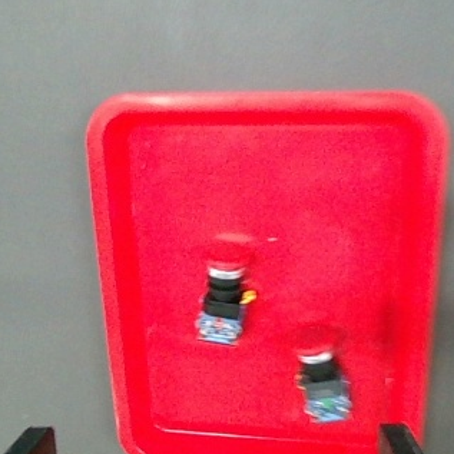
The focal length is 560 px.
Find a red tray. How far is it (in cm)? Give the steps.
Position in the image: (125, 334)
Opposite edges: (102, 290), (436, 290)
Apparent size = 436 - 102 = 334 px
Actual size ~ 27.0 cm
Distance = focal length * actual size / apparent size = 560 * 27.0 / 334 = 45.3 cm
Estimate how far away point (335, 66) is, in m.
0.407
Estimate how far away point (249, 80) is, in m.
0.418
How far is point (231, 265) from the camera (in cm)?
43.6
